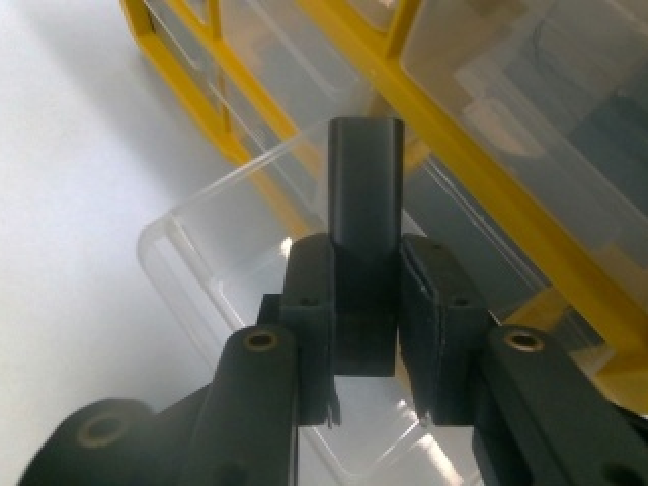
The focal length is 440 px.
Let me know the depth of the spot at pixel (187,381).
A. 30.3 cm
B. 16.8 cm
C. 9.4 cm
A.

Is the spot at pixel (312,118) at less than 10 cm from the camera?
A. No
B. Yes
A.

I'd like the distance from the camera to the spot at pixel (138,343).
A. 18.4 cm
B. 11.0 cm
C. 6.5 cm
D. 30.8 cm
D.

